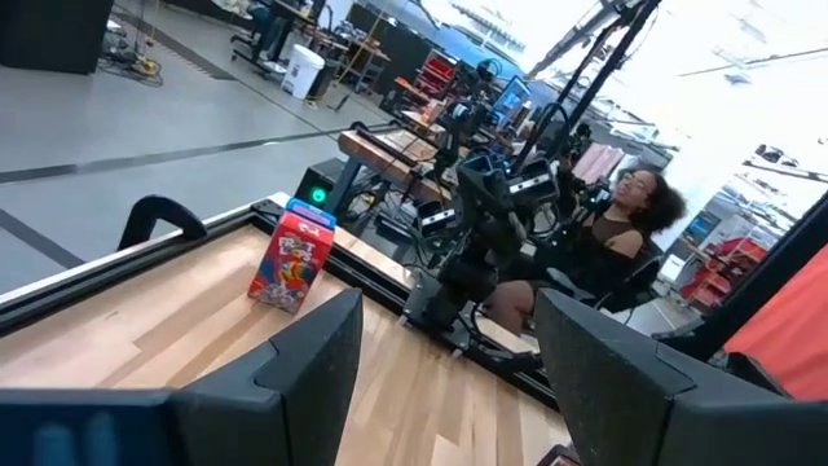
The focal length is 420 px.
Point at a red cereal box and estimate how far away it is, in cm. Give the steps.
Pixel: (300, 246)
Opposite edges: (274, 304), (311, 221)
Apparent size = sqrt((311 - 274)^2 + (304 - 221)^2) = 91 px
Actual size ≈ 12.7 cm
Depth = focal length * actual size / apparent size = 420 * 12.7 / 91 = 58.6 cm
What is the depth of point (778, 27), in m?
3.514
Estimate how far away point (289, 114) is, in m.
4.974
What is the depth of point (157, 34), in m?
4.720
